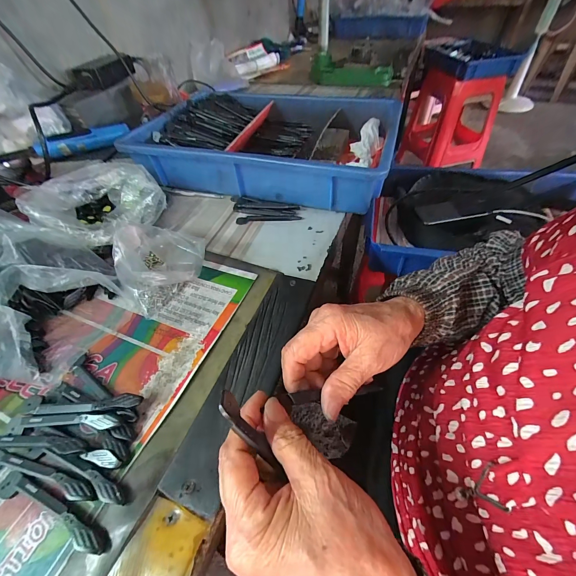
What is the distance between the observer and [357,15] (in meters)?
1.55

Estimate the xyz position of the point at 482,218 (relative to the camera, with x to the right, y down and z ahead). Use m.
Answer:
(0.383, -0.137, 0.549)

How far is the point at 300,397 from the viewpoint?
204 millimetres

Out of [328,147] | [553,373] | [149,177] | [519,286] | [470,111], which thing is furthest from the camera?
[470,111]

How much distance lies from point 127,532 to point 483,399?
271 millimetres

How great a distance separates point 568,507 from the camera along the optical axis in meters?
0.15

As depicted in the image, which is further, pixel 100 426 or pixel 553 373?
pixel 100 426

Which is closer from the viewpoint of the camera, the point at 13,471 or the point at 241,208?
the point at 13,471

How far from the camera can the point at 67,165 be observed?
0.53 m

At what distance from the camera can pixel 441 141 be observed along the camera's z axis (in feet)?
5.00

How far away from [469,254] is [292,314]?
22.6 centimetres

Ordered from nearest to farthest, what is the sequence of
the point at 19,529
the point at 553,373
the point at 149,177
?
the point at 553,373, the point at 19,529, the point at 149,177

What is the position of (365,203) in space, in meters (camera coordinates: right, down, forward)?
(0.113, -0.122, 0.405)

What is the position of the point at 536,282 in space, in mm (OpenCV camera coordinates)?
(185, -4, 208)

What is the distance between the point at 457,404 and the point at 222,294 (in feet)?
0.86

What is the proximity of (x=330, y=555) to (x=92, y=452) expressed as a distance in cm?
19.4

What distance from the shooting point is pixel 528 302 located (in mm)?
206

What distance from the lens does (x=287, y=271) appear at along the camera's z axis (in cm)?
35.1

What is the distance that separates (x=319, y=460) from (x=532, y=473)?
13.0 centimetres

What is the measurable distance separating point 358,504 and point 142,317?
277mm

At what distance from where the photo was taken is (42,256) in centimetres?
31.6

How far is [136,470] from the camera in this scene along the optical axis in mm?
214
